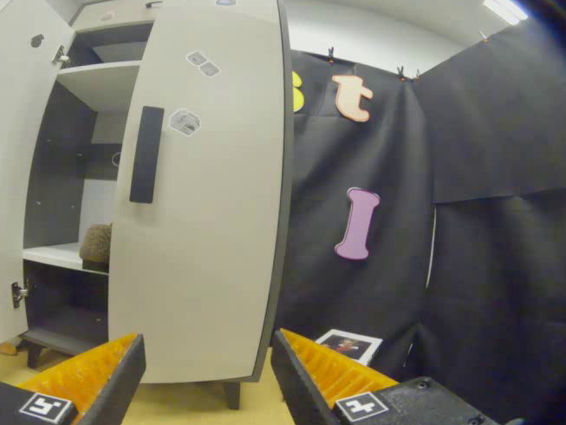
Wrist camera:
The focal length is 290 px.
1. Depth check: which is nearer the camera, the shoe cabinet at x=98, y=56 or the white shelf at x=54, y=255?
A) the white shelf
B) the shoe cabinet
A)
2. Depth check: which is nearer the camera, the spot at pixel x=172, y=180 or the spot at pixel x=342, y=83?
A) the spot at pixel x=342, y=83
B) the spot at pixel x=172, y=180
B)
3. Depth check: which is nearer the camera, the spot at pixel x=143, y=107 or the spot at pixel x=241, y=95?
A) the spot at pixel x=143, y=107
B) the spot at pixel x=241, y=95
A)
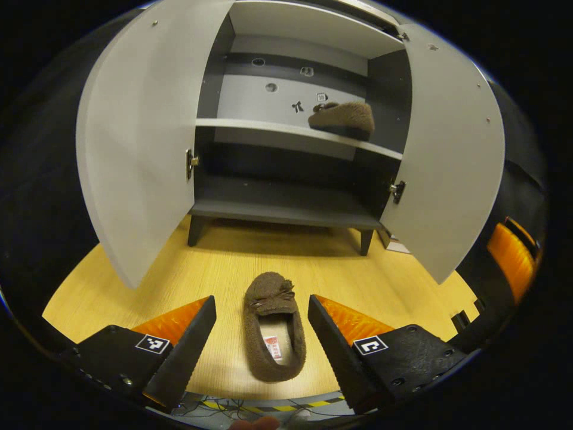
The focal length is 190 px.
4. Depth check: which is nearer the camera, the spot at pixel x=182, y=251 or the wooden floor at x=199, y=280?
A) the wooden floor at x=199, y=280
B) the spot at pixel x=182, y=251
A)
5. Depth check: which is nearer the camera, the shoe cabinet at x=295, y=149 or the spot at pixel x=172, y=257?
A) the spot at pixel x=172, y=257
B) the shoe cabinet at x=295, y=149
A)
6. Depth check: which is nearer the camera, the spot at pixel x=134, y=192 or the spot at pixel x=396, y=130?
A) the spot at pixel x=396, y=130
B) the spot at pixel x=134, y=192
B)
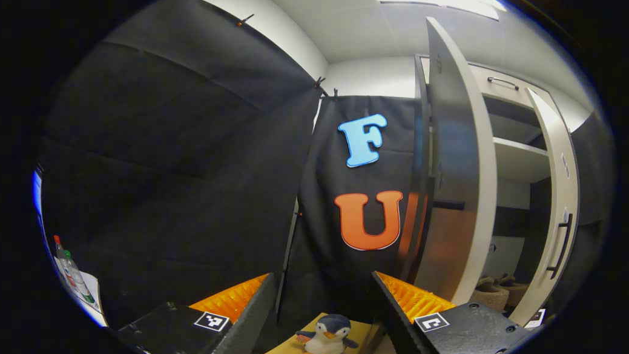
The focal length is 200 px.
7. Depth check: which is nearer the camera, the spot at pixel x=206, y=307 or the spot at pixel x=358, y=251?
A) the spot at pixel x=358, y=251
B) the spot at pixel x=206, y=307
B)
8. Depth check: which is nearer the camera, the spot at pixel x=342, y=221 or the spot at pixel x=250, y=138?
A) the spot at pixel x=250, y=138
B) the spot at pixel x=342, y=221
A)
9. Depth check: which is nearer the camera, the spot at pixel x=385, y=65 or the spot at pixel x=375, y=188?
A) the spot at pixel x=375, y=188
B) the spot at pixel x=385, y=65
A)
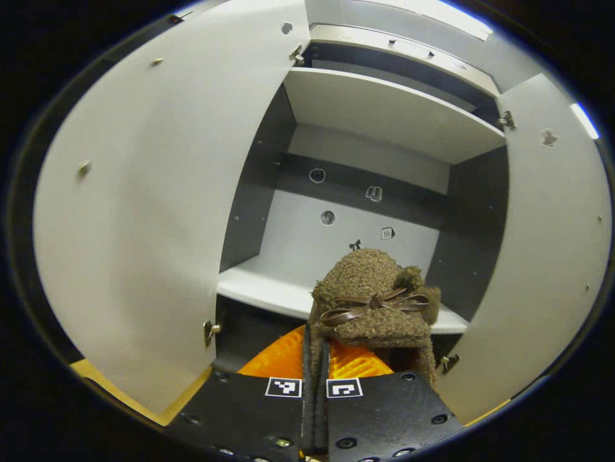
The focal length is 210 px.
10. Depth check: which is nearer the camera, the spot at pixel x=421, y=169 or the shoe cabinet at x=363, y=115?
A) the shoe cabinet at x=363, y=115
B) the spot at pixel x=421, y=169
A)
11. Depth check: which is nearer the camera, the spot at pixel x=316, y=81 or the spot at pixel x=416, y=171?
A) the spot at pixel x=416, y=171
B) the spot at pixel x=316, y=81
B)
12. Depth check: which is nearer the camera, the spot at pixel x=326, y=207 or the spot at pixel x=166, y=244?
A) the spot at pixel x=166, y=244
B) the spot at pixel x=326, y=207
A)
